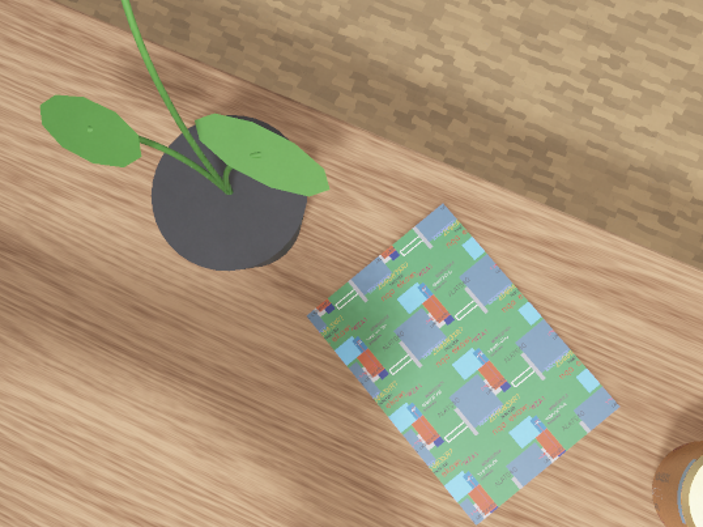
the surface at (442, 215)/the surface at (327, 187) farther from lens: the surface at (442, 215)
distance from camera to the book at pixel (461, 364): 834 mm
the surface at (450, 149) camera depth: 1559 mm
